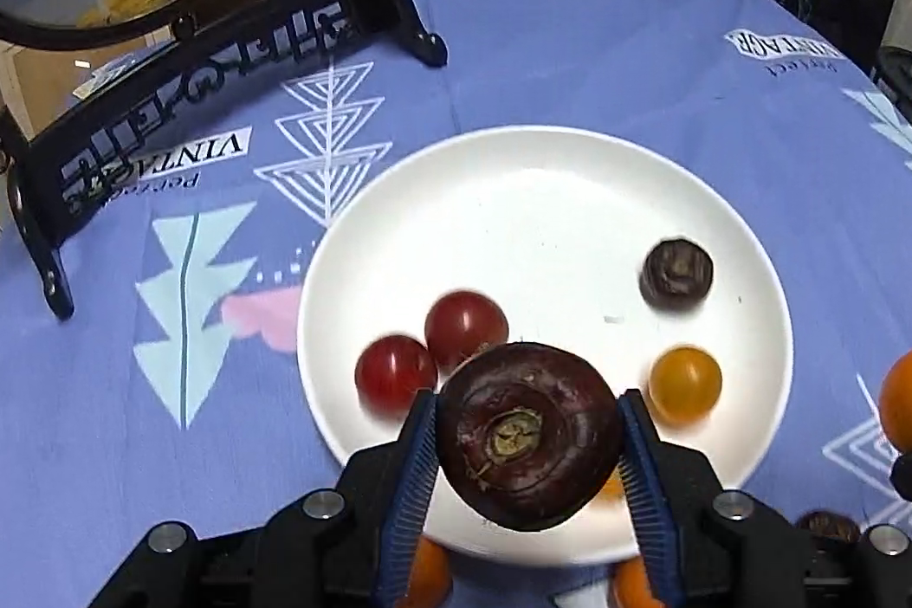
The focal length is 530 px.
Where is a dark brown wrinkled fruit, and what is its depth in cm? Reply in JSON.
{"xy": [526, 417], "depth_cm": 10.7}
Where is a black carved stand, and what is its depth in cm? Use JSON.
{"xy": [290, 14], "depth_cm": 37.3}
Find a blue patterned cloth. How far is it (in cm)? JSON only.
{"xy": [160, 405], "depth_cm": 25.1}
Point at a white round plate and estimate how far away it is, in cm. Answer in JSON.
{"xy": [545, 222], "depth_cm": 32.4}
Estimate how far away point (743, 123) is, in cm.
39.7
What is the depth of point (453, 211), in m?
0.322
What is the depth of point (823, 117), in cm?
40.6
